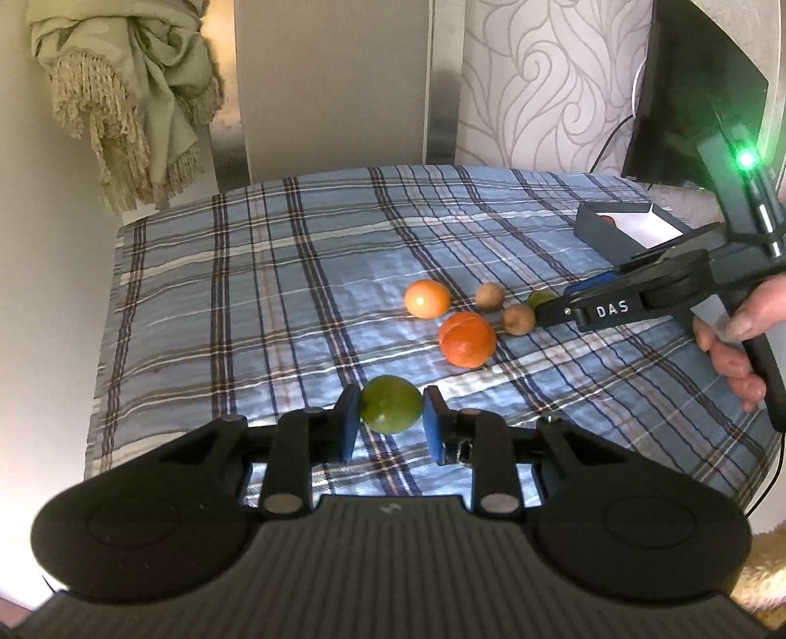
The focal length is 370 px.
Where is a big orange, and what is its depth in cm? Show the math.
Position in the image: (467, 340)
Endpoints: (446, 320), (487, 360)
Span in the image = √((487 - 446)² + (360 - 320)²) = 57 px
Actual span ≈ 3.9 cm
Depth = focal length × actual span / span in the image = 370 × 3.9 / 57 = 25.3 cm
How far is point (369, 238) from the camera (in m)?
0.378
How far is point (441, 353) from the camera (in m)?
0.258
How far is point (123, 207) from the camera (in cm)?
37.4
